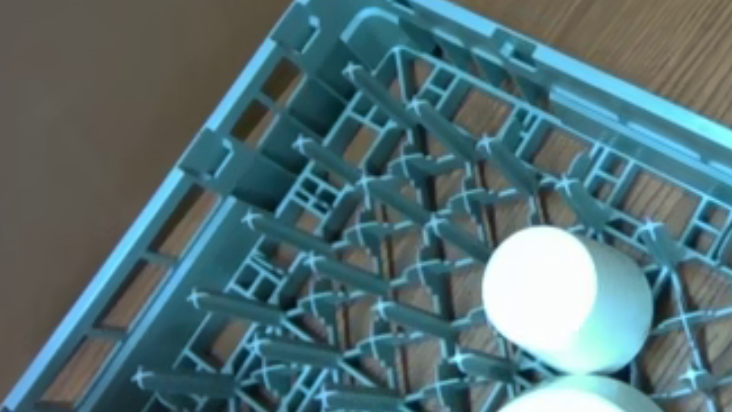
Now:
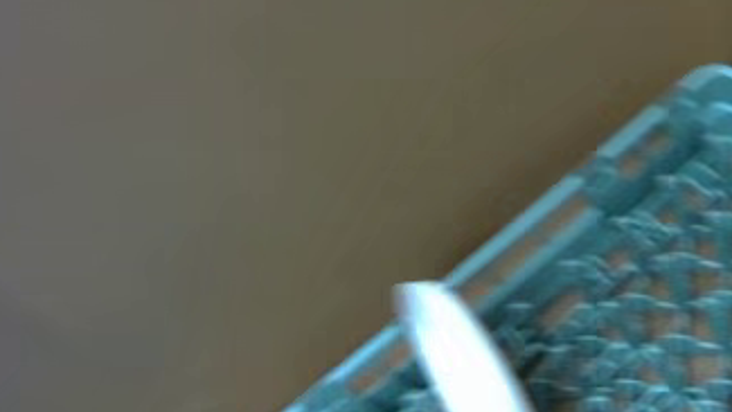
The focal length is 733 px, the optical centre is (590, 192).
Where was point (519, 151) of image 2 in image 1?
[97, 146]
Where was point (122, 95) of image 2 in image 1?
out of view
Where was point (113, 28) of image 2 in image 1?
out of view
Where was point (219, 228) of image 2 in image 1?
out of view
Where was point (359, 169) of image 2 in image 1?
out of view
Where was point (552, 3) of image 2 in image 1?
out of view
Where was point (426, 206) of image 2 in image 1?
out of view
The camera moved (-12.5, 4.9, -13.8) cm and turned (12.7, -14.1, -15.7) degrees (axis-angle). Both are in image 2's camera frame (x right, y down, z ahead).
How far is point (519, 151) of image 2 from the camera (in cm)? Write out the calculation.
In image 1: (97, 146)
Lens distortion: small
With the camera's turn undone = (97, 146) rotated by (-12.7, 14.1, 15.7) degrees = (332, 210)
Shift in x = 332 − 519 = -187 px
Pixels from centre = 332 − 590 = -258 px
Depth = (focal length × move right − pixels from centre × move ahead) / shift = (733 × (-12.5) − (-258) × (-13.8)) / (-187) = (-9162.5 − 3560.4) / (-187) = -12722.9 / (-187) = 68.0 cm
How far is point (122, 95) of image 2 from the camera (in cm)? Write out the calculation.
In image 1: out of view, so can't triangulate
Estimated depth ≈ 45.1 cm
